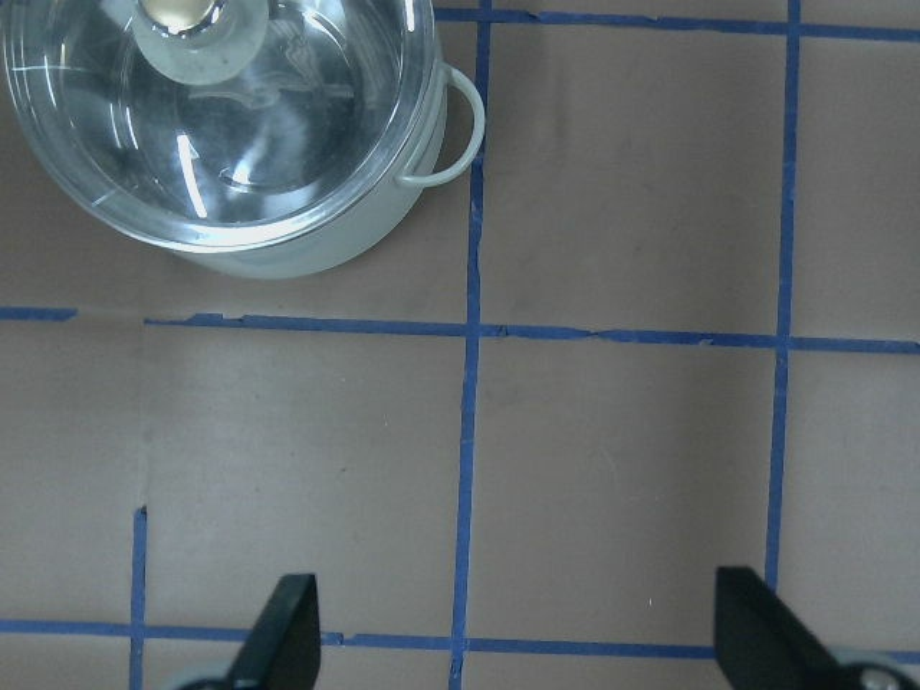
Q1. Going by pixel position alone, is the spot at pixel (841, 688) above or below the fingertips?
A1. Below

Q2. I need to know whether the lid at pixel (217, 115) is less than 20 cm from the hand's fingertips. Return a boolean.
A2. False

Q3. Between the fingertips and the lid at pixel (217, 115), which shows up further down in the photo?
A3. The fingertips

